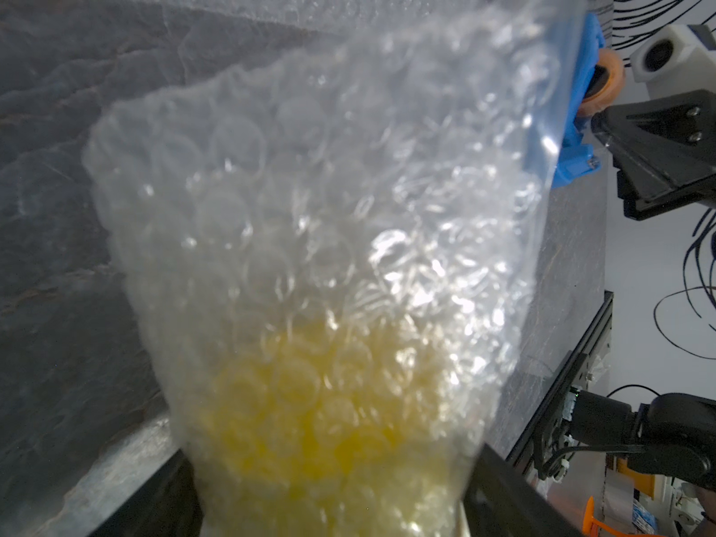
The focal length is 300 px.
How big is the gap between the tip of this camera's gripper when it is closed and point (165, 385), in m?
0.061

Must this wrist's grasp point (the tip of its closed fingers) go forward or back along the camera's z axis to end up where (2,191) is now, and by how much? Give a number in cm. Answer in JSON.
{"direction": "back", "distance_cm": 2.4}

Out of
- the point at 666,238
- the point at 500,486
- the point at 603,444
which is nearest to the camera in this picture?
the point at 500,486

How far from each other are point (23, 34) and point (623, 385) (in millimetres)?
925

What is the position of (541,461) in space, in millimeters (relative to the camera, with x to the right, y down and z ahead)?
(219, 219, 383)

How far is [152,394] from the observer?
0.323 ft

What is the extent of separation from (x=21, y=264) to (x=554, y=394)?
1.688ft

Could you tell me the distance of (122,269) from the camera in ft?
0.300

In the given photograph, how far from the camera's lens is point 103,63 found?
3.26 inches

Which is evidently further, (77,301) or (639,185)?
(639,185)

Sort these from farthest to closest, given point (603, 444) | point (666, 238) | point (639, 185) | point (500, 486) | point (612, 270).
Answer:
point (612, 270) > point (666, 238) > point (603, 444) > point (639, 185) > point (500, 486)

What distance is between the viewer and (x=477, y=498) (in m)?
0.083

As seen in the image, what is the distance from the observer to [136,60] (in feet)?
0.290

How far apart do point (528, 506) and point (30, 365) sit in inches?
5.16

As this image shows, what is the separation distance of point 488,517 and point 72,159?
0.146 m

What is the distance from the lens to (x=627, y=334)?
2.076 ft

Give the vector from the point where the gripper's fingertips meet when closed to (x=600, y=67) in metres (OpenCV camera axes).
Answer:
(0.200, -0.201, 0.165)

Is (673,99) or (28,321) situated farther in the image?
(673,99)

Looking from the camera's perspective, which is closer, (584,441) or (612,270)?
(584,441)

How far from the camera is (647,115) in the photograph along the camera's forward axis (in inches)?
10.22

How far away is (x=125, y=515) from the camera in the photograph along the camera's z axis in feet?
0.190

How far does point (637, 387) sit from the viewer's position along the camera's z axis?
663mm

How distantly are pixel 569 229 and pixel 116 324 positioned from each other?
1.561 feet

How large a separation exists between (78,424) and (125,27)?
0.115 meters

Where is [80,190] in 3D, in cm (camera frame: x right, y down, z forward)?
(-8.2, -2.2, 8.1)

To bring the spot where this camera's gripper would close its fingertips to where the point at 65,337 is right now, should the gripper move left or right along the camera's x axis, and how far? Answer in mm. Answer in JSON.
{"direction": "left", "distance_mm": 79}

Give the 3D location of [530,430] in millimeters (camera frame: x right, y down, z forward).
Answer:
(200, 179, 371)
